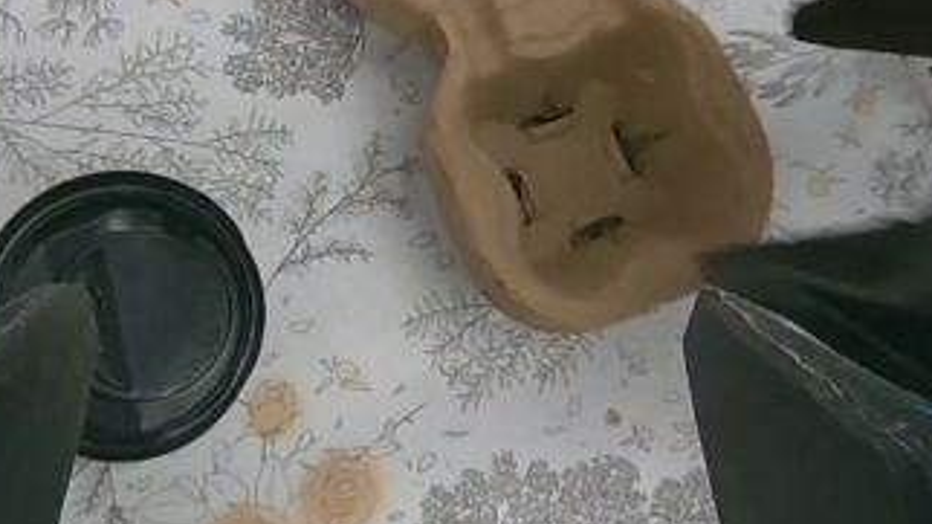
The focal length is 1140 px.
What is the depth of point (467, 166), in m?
0.36
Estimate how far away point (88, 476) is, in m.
0.40
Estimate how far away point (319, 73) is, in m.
0.44
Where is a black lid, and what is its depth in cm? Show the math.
Pixel: (163, 259)
Edge pixels: (47, 196), (217, 416)
Apparent span = sqrt((217 - 47)^2 + (416 - 196)^2) = 278 px
Actual span ≈ 9.1 cm
Depth = focal length * actual span / apparent span = 1140 * 9.1 / 278 = 37.3 cm
